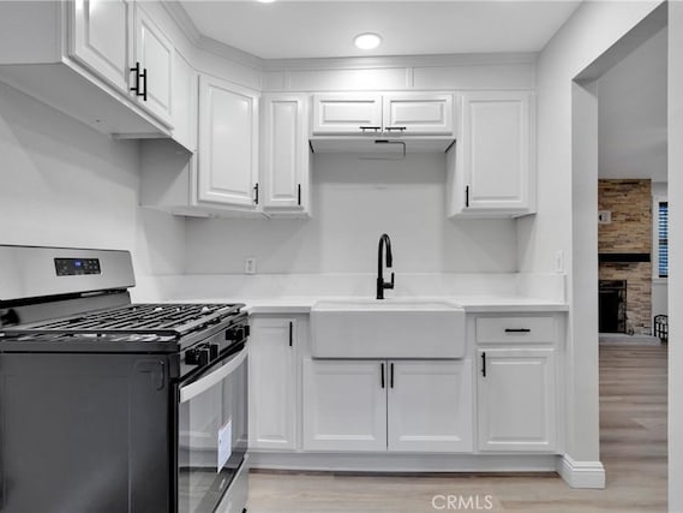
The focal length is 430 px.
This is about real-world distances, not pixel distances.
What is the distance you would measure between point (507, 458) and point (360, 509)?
90 centimetres

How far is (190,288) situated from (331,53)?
176 centimetres

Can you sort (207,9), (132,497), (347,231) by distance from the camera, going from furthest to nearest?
(347,231), (207,9), (132,497)

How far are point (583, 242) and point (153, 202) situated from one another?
2.28m

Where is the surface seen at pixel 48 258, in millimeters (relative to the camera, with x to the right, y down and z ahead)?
(-1003, 8, 1441)

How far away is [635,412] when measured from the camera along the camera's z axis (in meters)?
3.35

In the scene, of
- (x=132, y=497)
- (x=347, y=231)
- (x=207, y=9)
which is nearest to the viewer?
(x=132, y=497)

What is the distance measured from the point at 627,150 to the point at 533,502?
4890 millimetres

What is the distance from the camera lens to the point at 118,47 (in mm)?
1486

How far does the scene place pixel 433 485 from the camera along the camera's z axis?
223 cm

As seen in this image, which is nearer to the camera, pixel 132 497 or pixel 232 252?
pixel 132 497

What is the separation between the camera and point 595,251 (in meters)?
2.22

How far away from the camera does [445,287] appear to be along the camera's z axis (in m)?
2.95

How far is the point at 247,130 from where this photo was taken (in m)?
2.55

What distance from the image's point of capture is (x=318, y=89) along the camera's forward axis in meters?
2.66

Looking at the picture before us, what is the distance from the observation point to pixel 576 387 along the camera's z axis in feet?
7.29

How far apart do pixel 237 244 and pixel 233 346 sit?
1.38 m

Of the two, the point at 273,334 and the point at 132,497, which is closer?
the point at 132,497

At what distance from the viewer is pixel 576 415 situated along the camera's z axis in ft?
7.31

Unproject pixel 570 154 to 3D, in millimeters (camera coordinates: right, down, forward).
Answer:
(1171, -523, 2235)

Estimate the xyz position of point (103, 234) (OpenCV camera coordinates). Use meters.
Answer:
(-1.10, -0.10, 1.95)

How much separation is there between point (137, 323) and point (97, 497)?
1.56ft

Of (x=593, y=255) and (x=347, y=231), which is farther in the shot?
(x=347, y=231)
